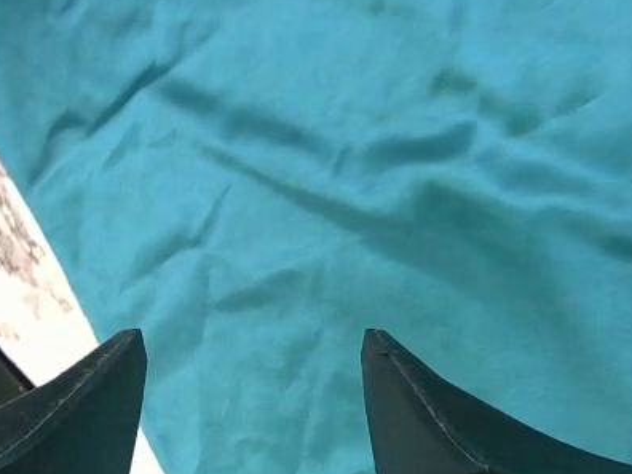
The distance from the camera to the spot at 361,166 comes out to 22.2 centimetres.
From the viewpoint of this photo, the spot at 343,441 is 25.2 centimetres away.
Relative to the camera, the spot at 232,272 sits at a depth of 25.8 centimetres.
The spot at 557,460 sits 7.3 centimetres from the camera.
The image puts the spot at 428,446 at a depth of 8.5 centimetres.
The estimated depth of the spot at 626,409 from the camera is 20.1 centimetres.
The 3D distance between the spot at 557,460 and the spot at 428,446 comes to 1.8 centimetres.
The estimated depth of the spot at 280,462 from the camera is 27.0 centimetres.
